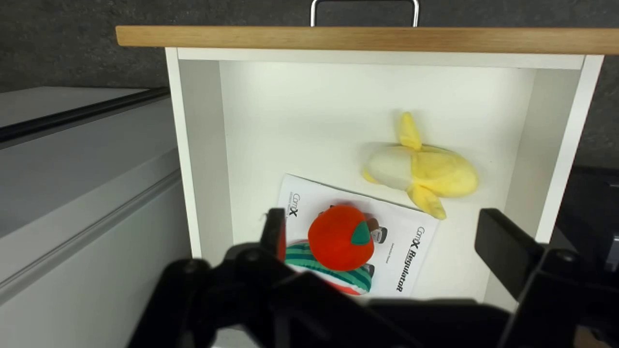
The banana lies at roughly 38.4 centimeters from the camera.
The big orange plush is approximately 7.6 centimeters in width.
Taking depth into account, the printed manual at pixel (405, 256) and the banana at pixel (445, 171) are 16.5 centimeters apart.
